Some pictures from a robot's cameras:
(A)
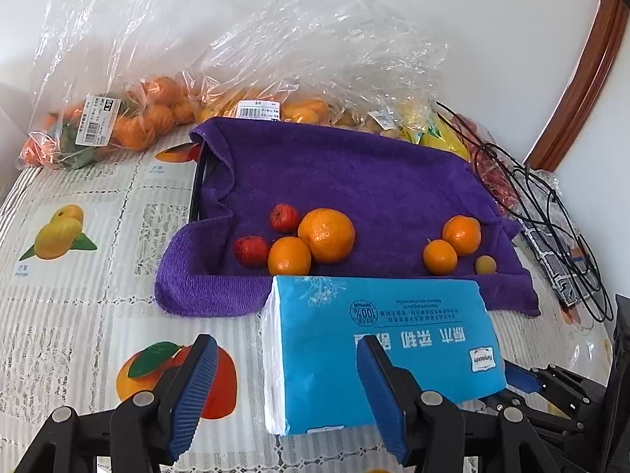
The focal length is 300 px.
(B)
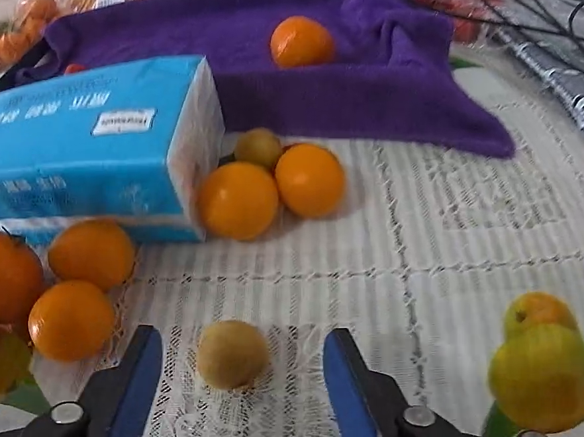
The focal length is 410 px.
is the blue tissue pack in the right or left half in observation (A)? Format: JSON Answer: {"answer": "right"}
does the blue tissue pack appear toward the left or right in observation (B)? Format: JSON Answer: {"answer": "left"}
